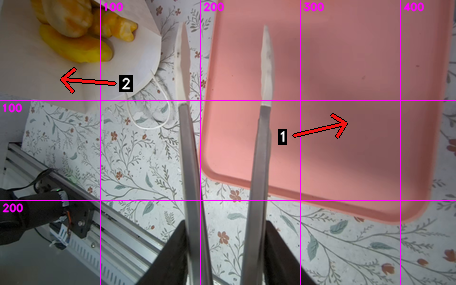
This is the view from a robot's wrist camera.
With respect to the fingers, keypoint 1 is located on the right.
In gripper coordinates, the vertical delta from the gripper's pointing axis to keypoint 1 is 1.5 cm up.
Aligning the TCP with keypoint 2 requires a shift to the left.
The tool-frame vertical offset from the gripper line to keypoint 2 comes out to 4.8 cm up.
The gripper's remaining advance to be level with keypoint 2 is 24.7 cm.
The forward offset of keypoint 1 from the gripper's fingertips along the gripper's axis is 11.9 cm.
